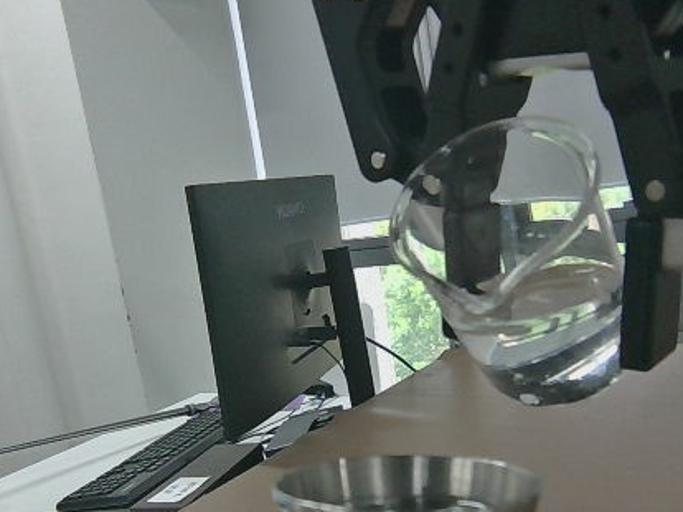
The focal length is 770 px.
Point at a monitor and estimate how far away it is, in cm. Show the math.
Pixel: (271, 251)
Opposite edges: (261, 181), (296, 396)
Span in pixels = sqrt((296 - 261)^2 + (396 - 181)^2) = 218 px
Actual span ≈ 31.3 cm
Distance = focal length * actual span / span in pixels = 770 * 31.3 / 218 = 110.6 cm
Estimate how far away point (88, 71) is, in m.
2.320
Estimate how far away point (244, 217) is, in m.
1.018
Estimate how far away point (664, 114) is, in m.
0.169
